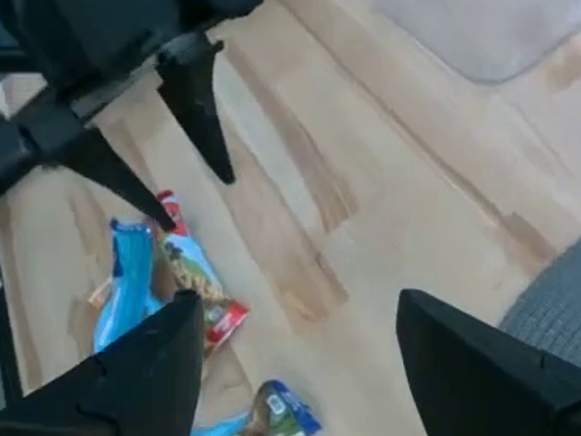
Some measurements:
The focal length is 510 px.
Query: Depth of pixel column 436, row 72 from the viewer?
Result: about 37.2 centimetres
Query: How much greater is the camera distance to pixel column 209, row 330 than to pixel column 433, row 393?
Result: about 25.8 centimetres
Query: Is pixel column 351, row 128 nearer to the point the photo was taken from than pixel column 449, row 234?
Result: no
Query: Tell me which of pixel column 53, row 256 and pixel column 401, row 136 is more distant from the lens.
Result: pixel column 53, row 256
